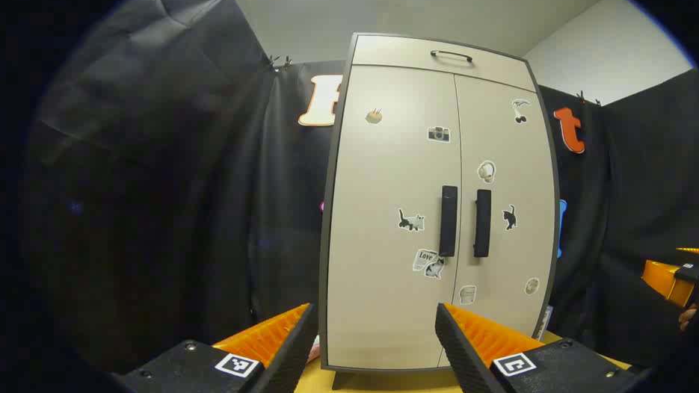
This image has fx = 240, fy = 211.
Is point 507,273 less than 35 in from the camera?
Yes

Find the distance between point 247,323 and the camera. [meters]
0.796 m

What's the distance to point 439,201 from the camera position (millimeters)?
428 mm

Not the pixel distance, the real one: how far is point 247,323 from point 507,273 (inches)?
37.6 in

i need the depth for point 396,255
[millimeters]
423 mm

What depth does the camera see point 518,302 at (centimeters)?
37.5 cm

